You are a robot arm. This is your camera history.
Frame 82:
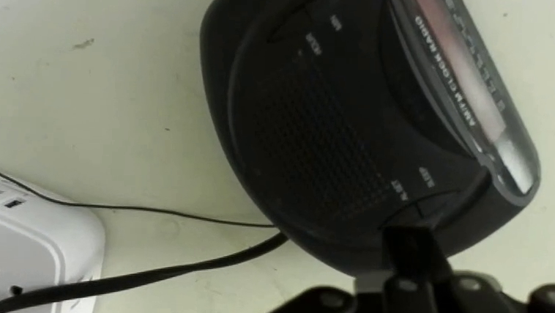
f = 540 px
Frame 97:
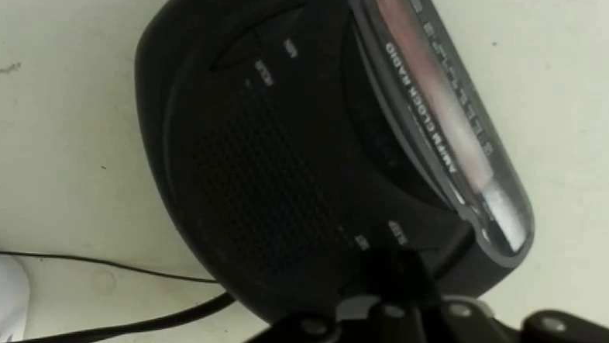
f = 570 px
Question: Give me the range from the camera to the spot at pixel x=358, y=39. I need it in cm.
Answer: Seen from the camera, the spot at pixel x=358, y=39 lies at a depth of 16.1cm.

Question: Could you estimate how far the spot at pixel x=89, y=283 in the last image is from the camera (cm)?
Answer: Looking through the camera, the spot at pixel x=89, y=283 in the last image is about 22.8cm away.

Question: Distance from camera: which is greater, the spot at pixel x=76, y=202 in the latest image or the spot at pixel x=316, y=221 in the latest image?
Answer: Of the spot at pixel x=76, y=202 in the latest image and the spot at pixel x=316, y=221 in the latest image, the one sitting further away is the spot at pixel x=76, y=202 in the latest image.

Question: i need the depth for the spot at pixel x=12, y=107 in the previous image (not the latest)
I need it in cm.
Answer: The camera is separated from the spot at pixel x=12, y=107 in the previous image (not the latest) by 25.2cm.

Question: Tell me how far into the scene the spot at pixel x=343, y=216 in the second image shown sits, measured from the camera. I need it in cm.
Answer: The spot at pixel x=343, y=216 in the second image shown sits 16.8cm from the camera.

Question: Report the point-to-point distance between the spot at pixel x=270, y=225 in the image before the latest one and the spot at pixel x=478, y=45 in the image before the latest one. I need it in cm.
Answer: Taking depth into account, the spot at pixel x=270, y=225 in the image before the latest one and the spot at pixel x=478, y=45 in the image before the latest one are 11.8cm apart.

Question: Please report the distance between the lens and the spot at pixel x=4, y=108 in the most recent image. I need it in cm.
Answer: Measured from the camera, the spot at pixel x=4, y=108 in the most recent image is 21.8cm away.

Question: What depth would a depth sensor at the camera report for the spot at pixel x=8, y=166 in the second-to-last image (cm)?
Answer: Relative to the camera, the spot at pixel x=8, y=166 in the second-to-last image sits at a depth of 25.8cm.

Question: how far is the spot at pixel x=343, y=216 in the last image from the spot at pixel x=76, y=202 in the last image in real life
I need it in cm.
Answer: A string stretched from the spot at pixel x=76, y=202 in the last image to the spot at pixel x=343, y=216 in the last image would measure 11.6cm.

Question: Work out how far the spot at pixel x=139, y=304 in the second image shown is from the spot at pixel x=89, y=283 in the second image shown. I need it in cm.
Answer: The distance of the spot at pixel x=139, y=304 in the second image shown from the spot at pixel x=89, y=283 in the second image shown is about 2.2cm.

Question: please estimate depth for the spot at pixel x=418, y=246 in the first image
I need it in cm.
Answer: The distance between the lens and the spot at pixel x=418, y=246 in the first image is 14.7cm.

